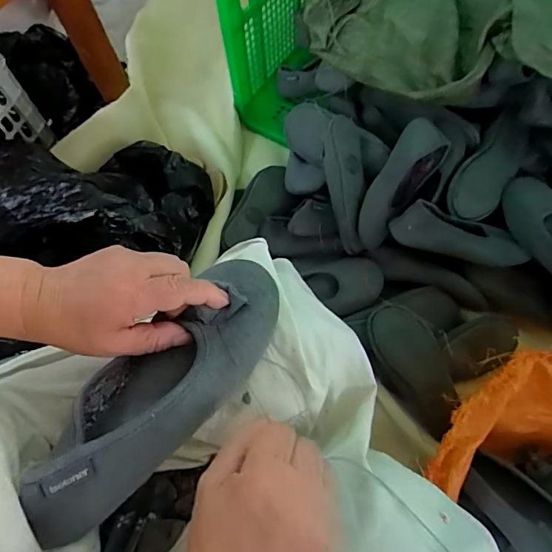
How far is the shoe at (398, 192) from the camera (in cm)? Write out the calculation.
Edge pixels: (435, 126), (363, 246)
Actual size parallel to the image plane ~ 24.7 cm
Apparent size = sqrt((435 - 363)**2 + (246 - 126)**2) = 140 px
Focal length ~ 450 px
Distance from the camera = focal length * actual size / apparent size = 450 * 24.7 / 140 = 79.4 cm
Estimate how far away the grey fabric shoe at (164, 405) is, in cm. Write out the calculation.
Edge pixels: (27, 521), (271, 276)
Actual size parallel to the image plane ~ 26.1 cm
Apparent size = sqrt((271 - 27)**2 + (521 - 276)**2) = 346 px
Distance from the camera = focal length * actual size / apparent size = 450 * 26.1 / 346 = 33.9 cm
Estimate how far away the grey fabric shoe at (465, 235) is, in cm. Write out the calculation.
Edge pixels: (398, 216), (524, 263)
Actual size parallel to the image plane ~ 22.8 cm
Apparent size = sqrt((524 - 398)**2 + (263 - 216)**2) = 134 px
Distance from the camera = focal length * actual size / apparent size = 450 * 22.8 / 134 = 76.6 cm
